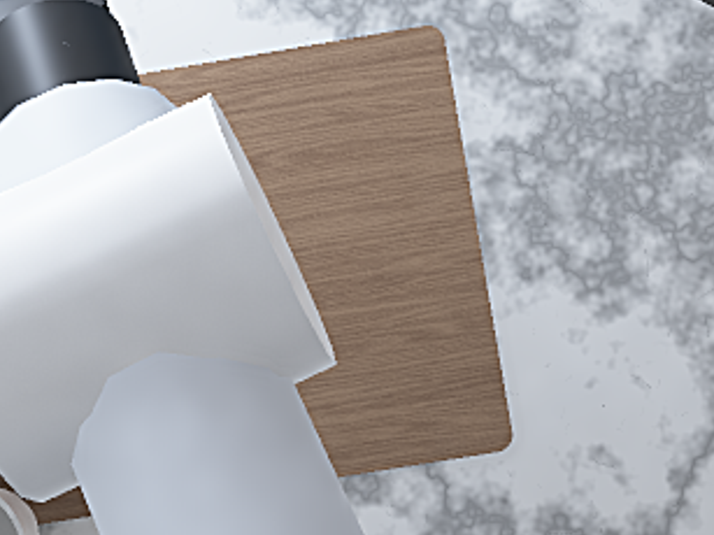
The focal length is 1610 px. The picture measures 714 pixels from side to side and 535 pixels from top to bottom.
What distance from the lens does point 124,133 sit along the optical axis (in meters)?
0.576

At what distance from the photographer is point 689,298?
939 millimetres

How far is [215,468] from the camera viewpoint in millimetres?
525

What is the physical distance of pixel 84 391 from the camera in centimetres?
53.5
